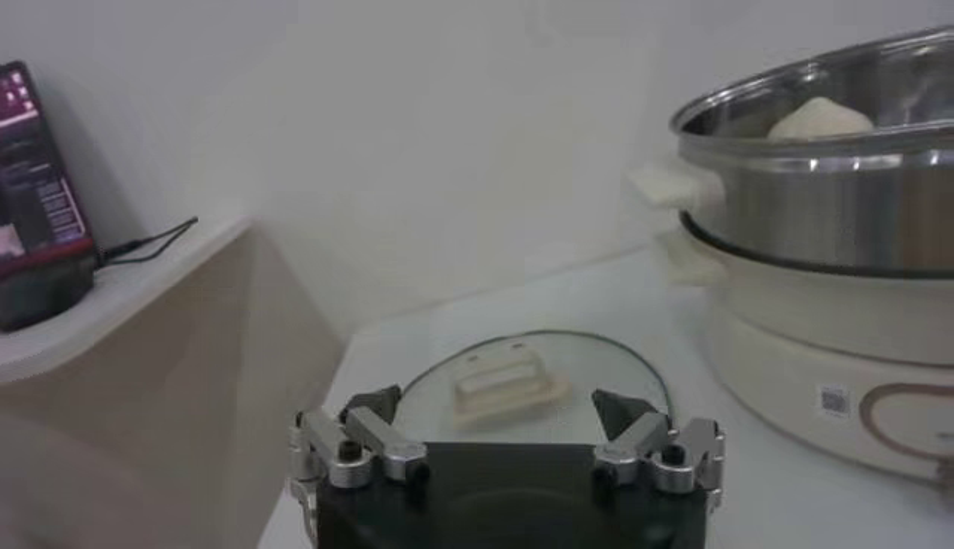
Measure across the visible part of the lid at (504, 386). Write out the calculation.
Actual size: about 26.1 cm
Opposite edges: (409, 385), (666, 389)
Apparent size = sqrt((666 - 409)^2 + (389 - 385)^2) = 257 px
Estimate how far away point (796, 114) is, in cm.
38.5
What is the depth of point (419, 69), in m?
0.59
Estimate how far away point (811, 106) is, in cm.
37.5
